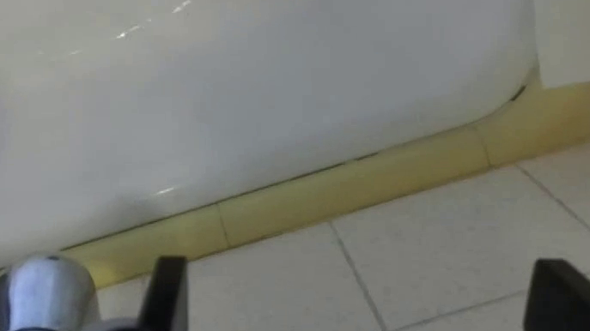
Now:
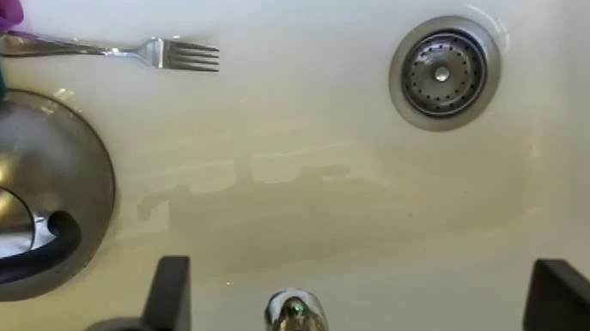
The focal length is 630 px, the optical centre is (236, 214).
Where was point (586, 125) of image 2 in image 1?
out of view
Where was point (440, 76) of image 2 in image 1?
out of view
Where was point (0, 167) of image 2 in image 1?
out of view
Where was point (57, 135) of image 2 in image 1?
out of view
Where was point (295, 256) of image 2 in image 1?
out of view
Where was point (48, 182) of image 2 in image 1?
out of view
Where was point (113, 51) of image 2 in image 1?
out of view
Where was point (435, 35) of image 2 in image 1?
out of view
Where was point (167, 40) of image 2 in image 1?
out of view
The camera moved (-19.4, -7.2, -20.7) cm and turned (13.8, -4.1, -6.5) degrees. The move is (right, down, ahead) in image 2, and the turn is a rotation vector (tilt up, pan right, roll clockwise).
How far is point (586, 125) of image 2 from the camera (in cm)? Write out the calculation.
Same point in image 1: out of view, so can't triangulate
Estimated depth ≈ 60.3 cm
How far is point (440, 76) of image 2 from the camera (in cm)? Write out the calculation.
Same point in image 1: out of view, so can't triangulate
Estimated depth ≈ 62.9 cm
